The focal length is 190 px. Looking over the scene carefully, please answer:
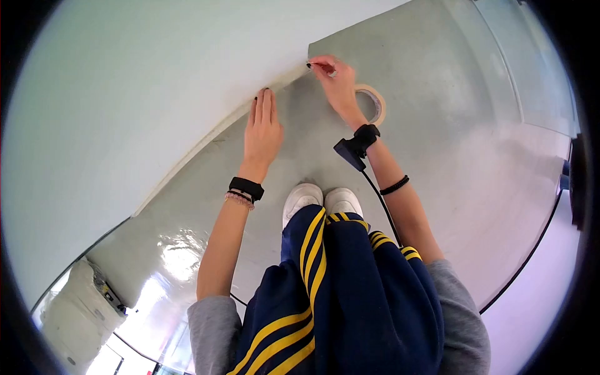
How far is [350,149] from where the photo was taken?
0.34 metres

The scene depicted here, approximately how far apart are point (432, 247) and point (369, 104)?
1.117ft

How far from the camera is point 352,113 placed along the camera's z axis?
309mm

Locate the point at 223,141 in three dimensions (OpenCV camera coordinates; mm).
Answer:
(-170, -98, 444)

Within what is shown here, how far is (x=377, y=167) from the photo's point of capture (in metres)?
0.31

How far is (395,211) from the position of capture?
0.29 meters

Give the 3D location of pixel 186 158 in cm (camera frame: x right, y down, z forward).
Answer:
(-25.5, -5.7, 40.9)

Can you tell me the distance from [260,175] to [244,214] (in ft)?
0.27

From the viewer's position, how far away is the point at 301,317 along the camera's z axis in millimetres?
176

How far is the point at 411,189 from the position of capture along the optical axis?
26.5 centimetres

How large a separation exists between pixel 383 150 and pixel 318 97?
0.647 ft

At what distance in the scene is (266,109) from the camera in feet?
1.11

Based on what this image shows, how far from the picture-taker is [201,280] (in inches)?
9.31

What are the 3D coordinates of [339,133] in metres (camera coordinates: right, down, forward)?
(0.107, -0.111, 0.425)

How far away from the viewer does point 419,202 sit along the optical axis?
0.835ft
